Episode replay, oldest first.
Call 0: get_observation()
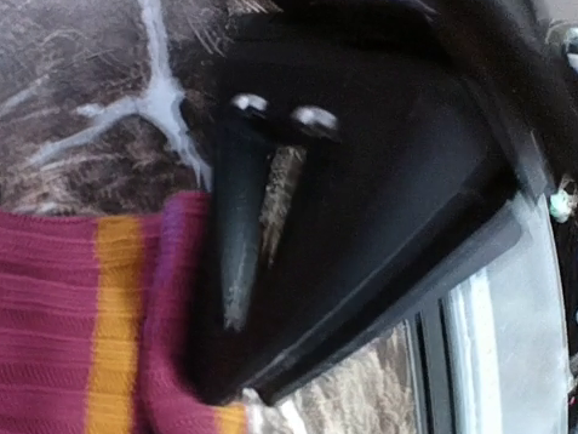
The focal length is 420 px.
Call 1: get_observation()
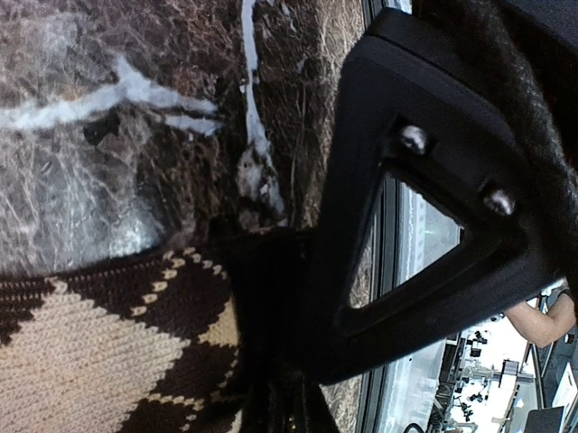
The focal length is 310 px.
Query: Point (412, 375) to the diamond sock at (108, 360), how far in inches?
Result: around 13.2 inches
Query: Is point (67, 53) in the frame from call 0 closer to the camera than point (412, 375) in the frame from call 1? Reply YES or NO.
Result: YES
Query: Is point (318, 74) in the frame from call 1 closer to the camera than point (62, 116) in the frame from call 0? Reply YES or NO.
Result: NO
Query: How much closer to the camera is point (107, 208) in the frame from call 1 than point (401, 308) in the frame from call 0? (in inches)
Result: 1.0 inches
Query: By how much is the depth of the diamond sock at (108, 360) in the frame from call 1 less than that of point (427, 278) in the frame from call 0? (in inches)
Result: 1.1 inches
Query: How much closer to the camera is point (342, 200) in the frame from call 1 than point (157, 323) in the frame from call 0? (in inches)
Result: 1.0 inches
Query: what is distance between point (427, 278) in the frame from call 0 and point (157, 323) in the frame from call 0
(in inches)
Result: around 2.3 inches
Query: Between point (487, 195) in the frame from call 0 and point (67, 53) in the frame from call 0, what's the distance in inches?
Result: around 4.3 inches
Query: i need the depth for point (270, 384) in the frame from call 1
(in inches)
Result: around 3.1 inches
